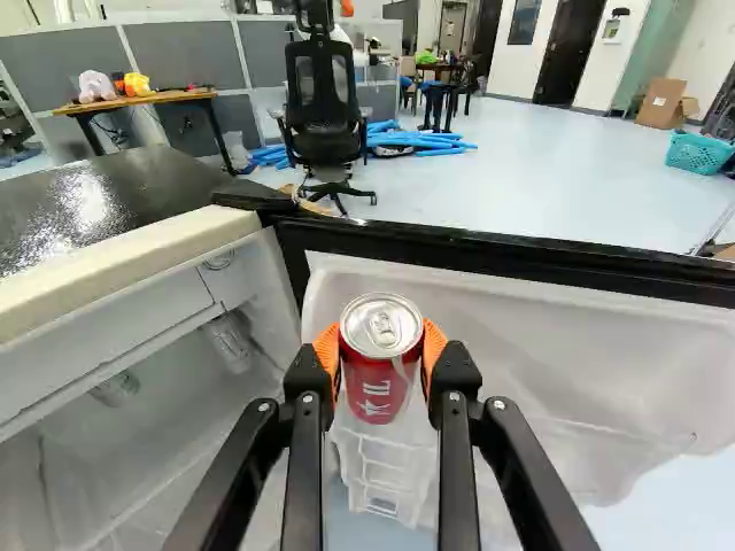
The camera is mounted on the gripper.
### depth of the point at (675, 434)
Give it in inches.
9.5 inches.

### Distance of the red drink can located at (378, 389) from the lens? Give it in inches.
7.2 inches.

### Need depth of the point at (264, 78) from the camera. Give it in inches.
102.7 inches.

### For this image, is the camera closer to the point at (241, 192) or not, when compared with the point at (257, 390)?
Yes.

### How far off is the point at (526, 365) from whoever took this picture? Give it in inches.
11.2 inches.

